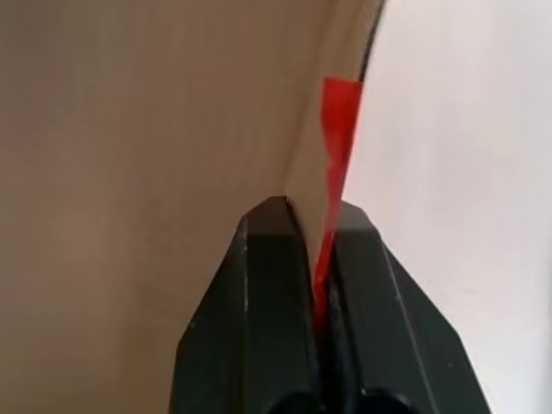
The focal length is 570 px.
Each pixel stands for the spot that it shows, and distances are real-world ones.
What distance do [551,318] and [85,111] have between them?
0.574ft

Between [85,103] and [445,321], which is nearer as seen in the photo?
[445,321]

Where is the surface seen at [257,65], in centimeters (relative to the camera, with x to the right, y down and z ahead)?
(-0.5, -3.8, 15.0)

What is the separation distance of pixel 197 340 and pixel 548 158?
18.1cm

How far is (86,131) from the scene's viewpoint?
0.487 feet

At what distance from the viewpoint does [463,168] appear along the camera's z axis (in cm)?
20.2

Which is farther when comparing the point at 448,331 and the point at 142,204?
the point at 142,204

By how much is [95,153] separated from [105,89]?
18 millimetres

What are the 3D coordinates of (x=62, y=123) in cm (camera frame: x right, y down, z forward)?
(-5.7, -2.2, 14.8)

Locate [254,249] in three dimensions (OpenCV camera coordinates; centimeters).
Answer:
(-0.3, 0.5, 7.2)

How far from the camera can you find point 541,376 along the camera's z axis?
0.210 metres

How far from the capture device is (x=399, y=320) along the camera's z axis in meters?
0.065

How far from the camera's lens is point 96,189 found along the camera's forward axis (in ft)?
0.486

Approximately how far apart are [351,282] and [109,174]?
99 millimetres

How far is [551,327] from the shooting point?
20.9 cm

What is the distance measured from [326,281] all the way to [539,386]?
0.175m

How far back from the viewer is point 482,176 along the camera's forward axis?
20.3 cm

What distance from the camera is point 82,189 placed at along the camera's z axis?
14.8 cm

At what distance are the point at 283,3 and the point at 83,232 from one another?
81 millimetres

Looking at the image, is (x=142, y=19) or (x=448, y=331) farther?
(x=142, y=19)

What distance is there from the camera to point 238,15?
14.9cm
